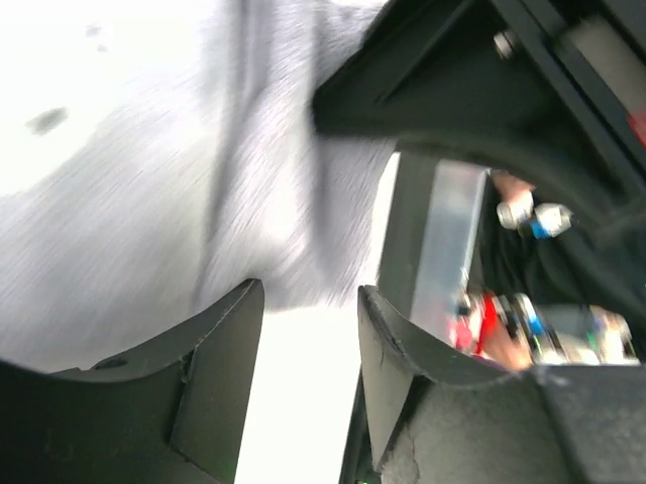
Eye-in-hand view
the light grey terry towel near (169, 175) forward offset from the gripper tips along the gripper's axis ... 1.5 centimetres
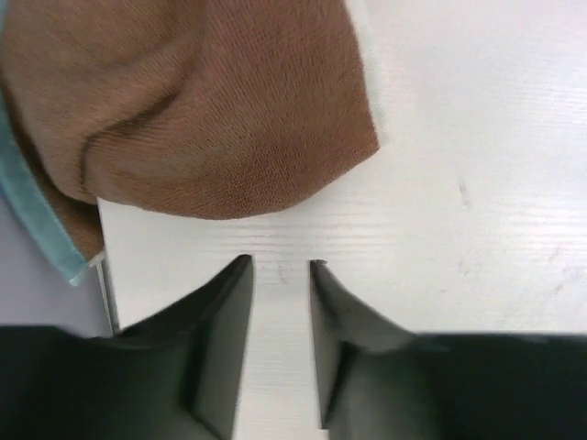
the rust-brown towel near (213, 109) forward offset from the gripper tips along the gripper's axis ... 3.5 centimetres
